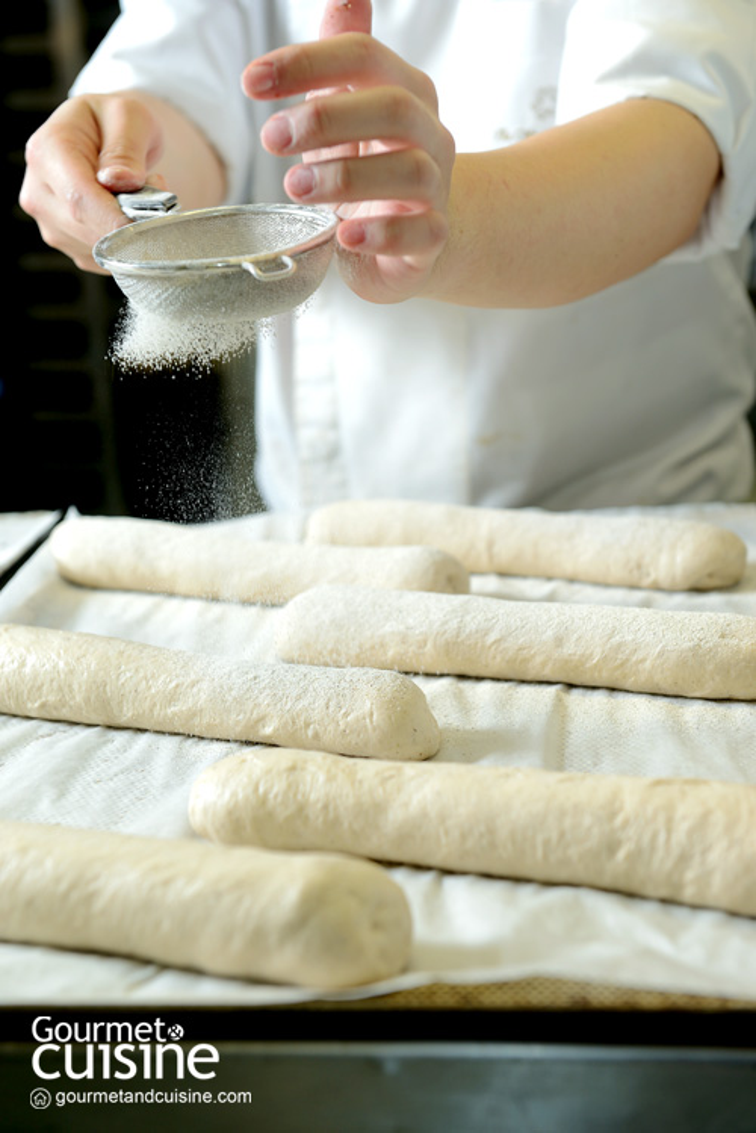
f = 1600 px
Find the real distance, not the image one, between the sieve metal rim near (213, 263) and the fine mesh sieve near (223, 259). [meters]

0.005m

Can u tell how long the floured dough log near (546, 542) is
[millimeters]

269mm

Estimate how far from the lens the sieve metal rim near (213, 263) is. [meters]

0.724m

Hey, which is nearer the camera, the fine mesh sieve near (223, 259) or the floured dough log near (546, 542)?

the fine mesh sieve

